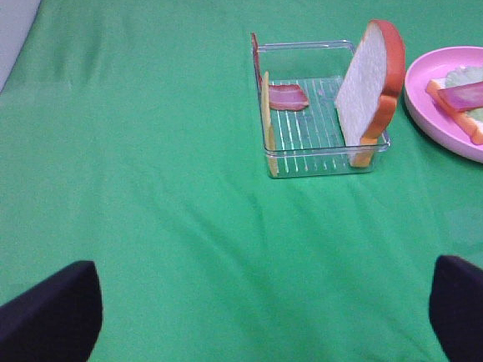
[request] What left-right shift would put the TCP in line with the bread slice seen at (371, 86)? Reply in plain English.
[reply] The lateral move that lines the hand up with the bread slice seen at (371, 86) is 11.2 cm to the right.
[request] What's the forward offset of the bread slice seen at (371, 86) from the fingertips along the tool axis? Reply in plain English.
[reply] Along the tool axis, the bread slice seen at (371, 86) sits beyond the tool tip by 32.0 cm.
